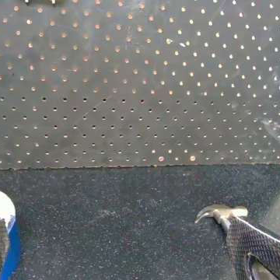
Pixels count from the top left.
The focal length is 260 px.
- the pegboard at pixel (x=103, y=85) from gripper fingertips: 25 centimetres
